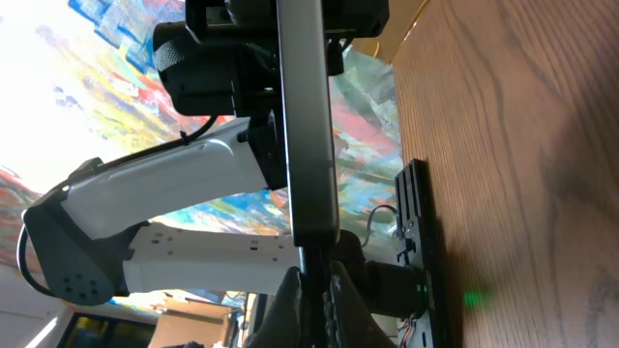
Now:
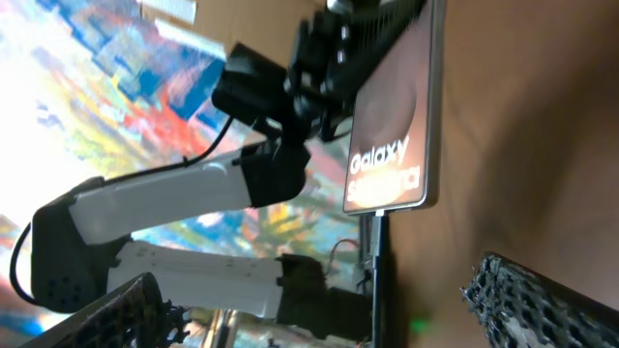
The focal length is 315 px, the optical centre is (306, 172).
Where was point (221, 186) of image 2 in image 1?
[233, 159]
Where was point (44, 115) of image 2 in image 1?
[62, 97]
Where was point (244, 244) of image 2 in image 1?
[274, 210]
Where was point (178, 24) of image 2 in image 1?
out of view
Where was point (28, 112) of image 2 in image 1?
[46, 95]
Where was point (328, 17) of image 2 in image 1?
moved
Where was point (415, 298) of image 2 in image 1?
[469, 270]
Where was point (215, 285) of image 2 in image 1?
[240, 269]
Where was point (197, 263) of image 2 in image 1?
[219, 246]
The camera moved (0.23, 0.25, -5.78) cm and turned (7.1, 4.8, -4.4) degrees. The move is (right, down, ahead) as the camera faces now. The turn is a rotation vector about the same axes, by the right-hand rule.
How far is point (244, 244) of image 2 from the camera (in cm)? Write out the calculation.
Same point in image 1: (274, 210)
Lens distortion: small
Without the rotation = (274, 210) rotated by (-7.1, -4.8, 4.4) degrees = (242, 247)
Shift in y = 247 - 244 = 3 px, too small to triangulate
Estimated depth ≈ 142.8 cm
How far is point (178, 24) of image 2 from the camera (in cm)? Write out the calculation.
Same point in image 1: out of view, so can't triangulate
Estimated depth ≈ 74.4 cm
